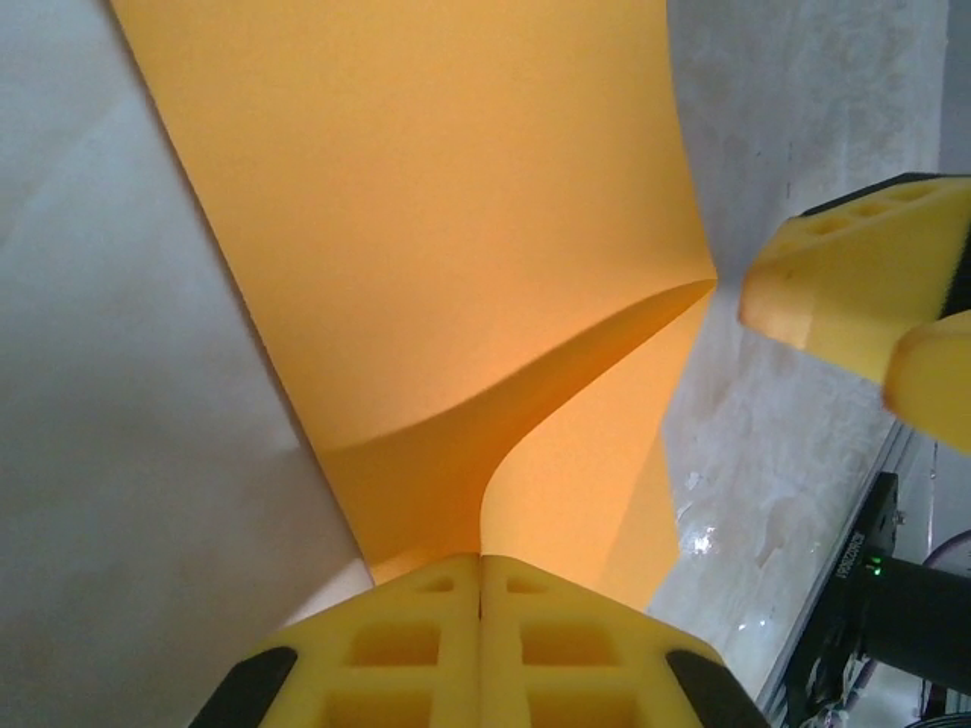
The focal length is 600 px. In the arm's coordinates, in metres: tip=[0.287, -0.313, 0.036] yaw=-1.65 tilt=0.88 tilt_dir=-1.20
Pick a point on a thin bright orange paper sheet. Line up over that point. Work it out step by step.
Thin bright orange paper sheet: at (443, 188)
Spot straight below the gripper: (398, 550)
Error right in the picture ≈ 0.010 m
Error up in the picture ≈ 0.064 m
Picture right, in the arm's axes = (cos(yaw), sin(yaw)) = (cos(-1.65), sin(-1.65)) = (-0.079, -0.997)
Picture up, in the arm's axes = (-sin(yaw), cos(yaw)) = (0.997, -0.079)
Move = error right × picture right + error up × picture up = 0.010 × (-0.079, -0.997) + 0.064 × (0.997, -0.079) = (0.063, -0.015) m
Goal = tip + move = (0.287, -0.313) + (0.063, -0.015) = (0.350, -0.328) m
Distance to move = √(0.063² + (-0.015)²) = 0.065 m
Already lined up (within 0.02 m)? 0.065 ≥ 0.02, so no
